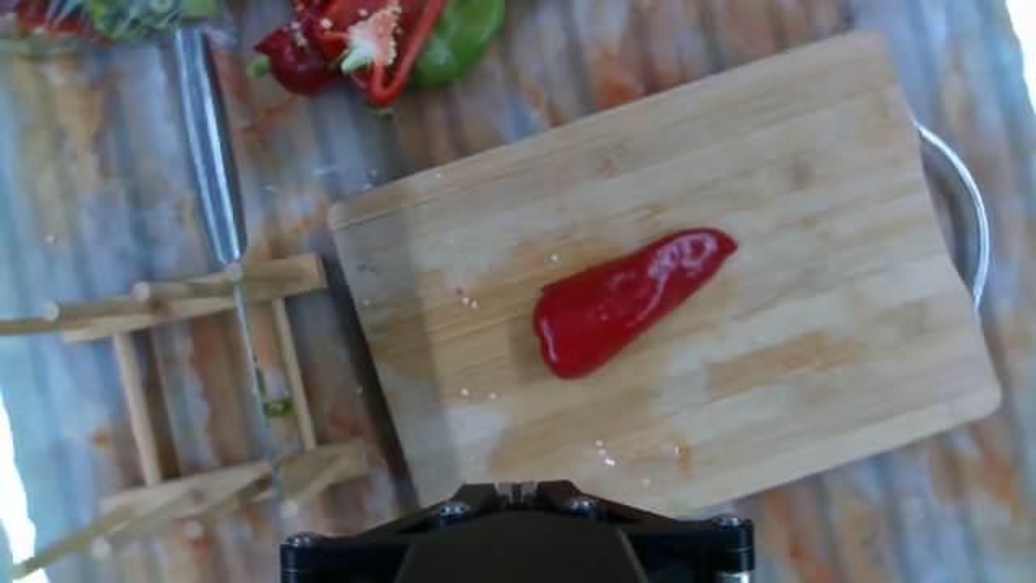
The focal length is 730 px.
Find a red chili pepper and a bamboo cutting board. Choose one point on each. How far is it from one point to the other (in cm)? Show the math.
Red chili pepper: at (599, 308), depth ≈ 40.4 cm
Bamboo cutting board: at (815, 363), depth ≈ 42.2 cm
Difference in the image plane ≈ 12.9 cm
Depth difference = 42.2 - 40.4 = 1.8 cm
Straight-line distance = sqrt(difference in the image plane^2 + depth difference^2) = sqrt(12.9^2 + 1.8^2) = 13.0 cm
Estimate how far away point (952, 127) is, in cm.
43.4
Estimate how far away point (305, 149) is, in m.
0.447
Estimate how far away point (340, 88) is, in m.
0.446
